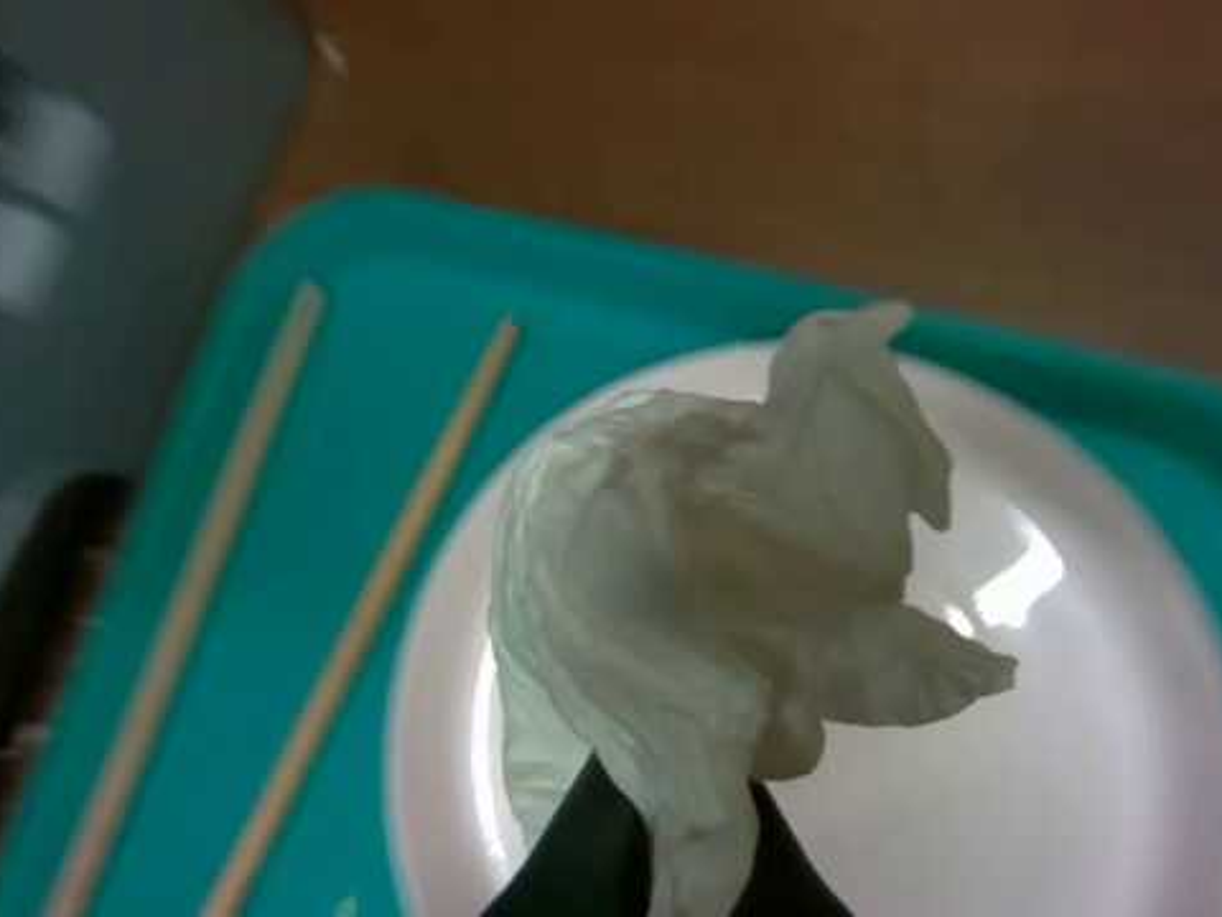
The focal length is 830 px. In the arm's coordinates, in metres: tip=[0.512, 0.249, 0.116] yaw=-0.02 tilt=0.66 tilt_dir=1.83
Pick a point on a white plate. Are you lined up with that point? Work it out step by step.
White plate: at (1067, 803)
Going straight down, the gripper lands at: (767, 685)
Gap right in the image: about 0.066 m
Gap up in the image: about -0.024 m
Image right, in the arm's axes = (cos(yaw), sin(yaw)) = (cos(-0.02), sin(-0.02)) = (1.000, -0.020)
Image up, in the arm's axes = (-sin(yaw), cos(yaw)) = (0.020, 1.000)
Move = gap right * image right + gap up * image up = 0.066 * (1.000, -0.020) + (-0.024) * (0.020, 1.000) = (0.066, -0.025) m
Goal = tip + move = (0.512, 0.249) + (0.066, -0.025) = (0.578, 0.224) m
Distance to move = sqrt(0.066^2 + (-0.025)^2) = 0.071 m
Lined up (within 0.02 m)? 0.071 >= 0.02, so no
